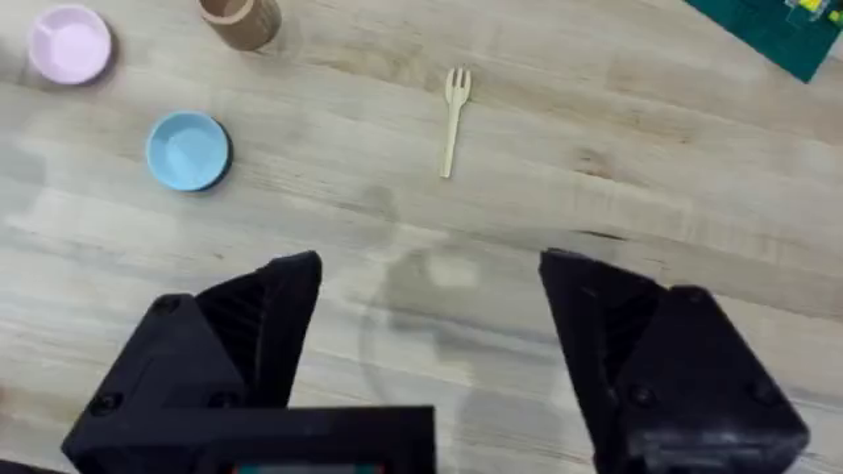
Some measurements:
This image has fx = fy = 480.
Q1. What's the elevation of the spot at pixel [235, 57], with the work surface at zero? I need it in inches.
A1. 0.0

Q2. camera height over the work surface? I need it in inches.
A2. 19.2

